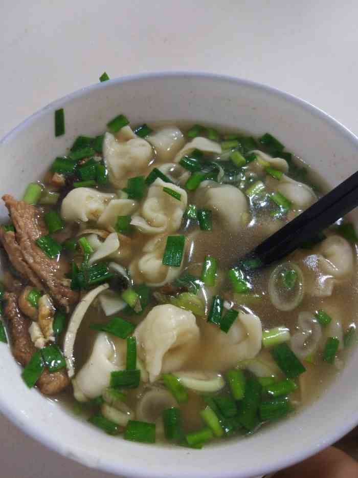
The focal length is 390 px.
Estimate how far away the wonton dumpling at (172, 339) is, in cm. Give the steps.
Edge pixels: (156, 305), (156, 379)
Actual size ≈ 3.3 cm
Size in the image = 379 - 305 = 74 px
Distance from the camera = focal length × actual size / size in the image = 390 × 3.3 / 74 = 17.4 cm
